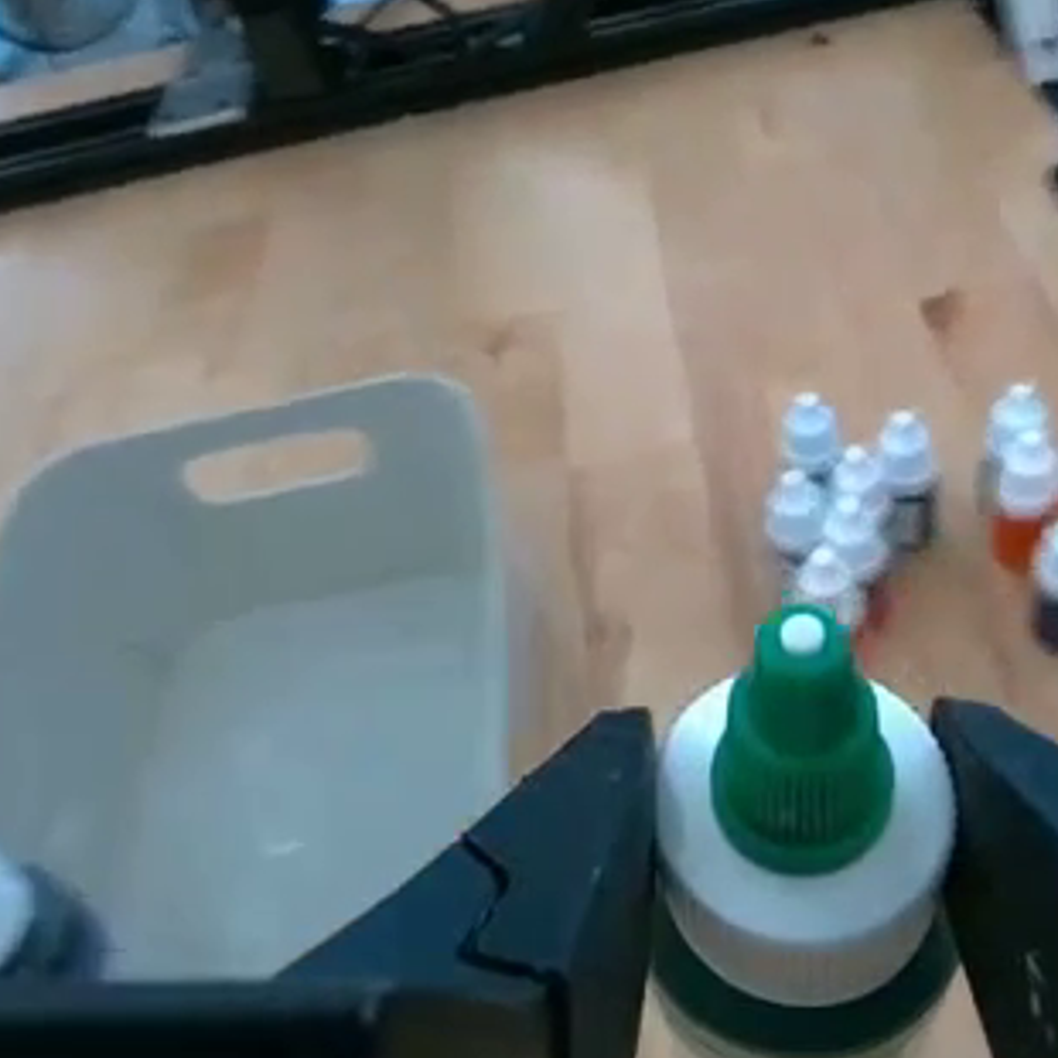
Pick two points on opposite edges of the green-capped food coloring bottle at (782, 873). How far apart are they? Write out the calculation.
Actual size ~ 2.2 cm
Edge pixels: (663, 873), (943, 873)
Size in the image = 943 - 663 = 280 px
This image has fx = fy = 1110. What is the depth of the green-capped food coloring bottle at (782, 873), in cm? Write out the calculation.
Distance from the camera = focal length * actual size / size in the image = 1110 * 2.2 / 280 = 8.7 cm
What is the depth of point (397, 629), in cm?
36.0
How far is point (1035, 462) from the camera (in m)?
0.308
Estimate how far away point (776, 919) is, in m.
0.085
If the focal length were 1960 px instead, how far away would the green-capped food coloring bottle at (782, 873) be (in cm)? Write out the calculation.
Distance from the camera = focal length * actual size / size in the image = 1960 * 2.2 / 280 = 15.4 cm
